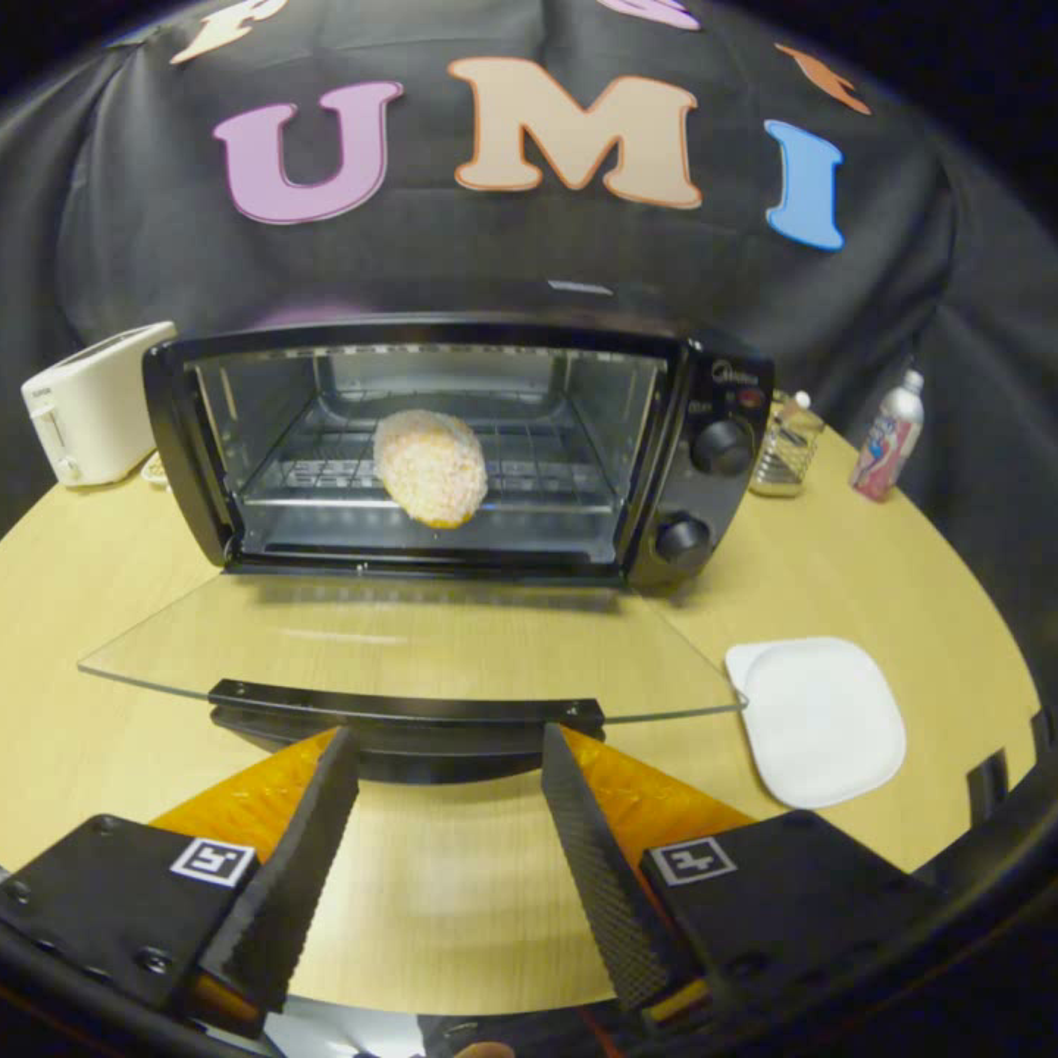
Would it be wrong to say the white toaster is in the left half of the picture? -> no
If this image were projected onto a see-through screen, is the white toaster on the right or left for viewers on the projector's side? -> left
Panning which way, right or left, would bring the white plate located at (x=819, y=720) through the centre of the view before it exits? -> right
